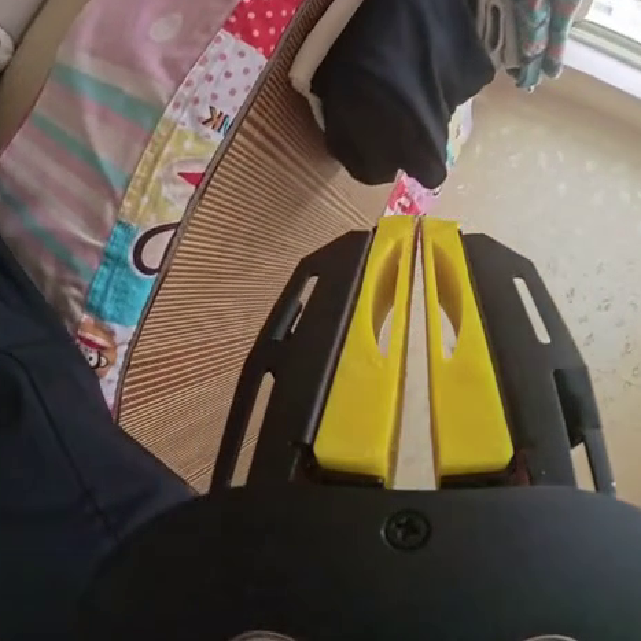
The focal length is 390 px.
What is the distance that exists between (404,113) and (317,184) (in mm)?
333

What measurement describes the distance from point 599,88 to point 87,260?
2.55 meters

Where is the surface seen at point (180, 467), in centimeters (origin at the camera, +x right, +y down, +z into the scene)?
(-33.3, 34.5, 87.6)

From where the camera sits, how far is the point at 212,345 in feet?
2.61

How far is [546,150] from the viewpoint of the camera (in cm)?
179.4

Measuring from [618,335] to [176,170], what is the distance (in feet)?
7.00

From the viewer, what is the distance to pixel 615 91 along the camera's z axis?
4.932ft

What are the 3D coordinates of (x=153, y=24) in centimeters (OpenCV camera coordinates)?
(-28.6, -41.3, 45.2)

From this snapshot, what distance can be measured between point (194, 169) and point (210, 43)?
175mm

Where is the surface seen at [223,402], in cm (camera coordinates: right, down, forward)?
(-23.9, 20.2, 94.7)

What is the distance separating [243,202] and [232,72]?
0.745ft

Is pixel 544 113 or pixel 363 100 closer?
pixel 363 100

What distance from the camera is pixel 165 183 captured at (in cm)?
49.0

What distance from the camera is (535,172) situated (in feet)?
5.96

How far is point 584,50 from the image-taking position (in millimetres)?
1544

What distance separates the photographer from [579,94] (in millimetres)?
1688

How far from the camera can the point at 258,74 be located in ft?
1.59

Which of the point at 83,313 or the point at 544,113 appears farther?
the point at 544,113

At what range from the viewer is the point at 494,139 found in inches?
74.95

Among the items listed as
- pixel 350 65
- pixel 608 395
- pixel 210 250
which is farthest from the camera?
pixel 608 395

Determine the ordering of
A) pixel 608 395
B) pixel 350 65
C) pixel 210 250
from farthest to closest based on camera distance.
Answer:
pixel 608 395
pixel 210 250
pixel 350 65

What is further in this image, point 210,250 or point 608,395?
point 608,395

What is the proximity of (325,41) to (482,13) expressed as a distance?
16.27 inches
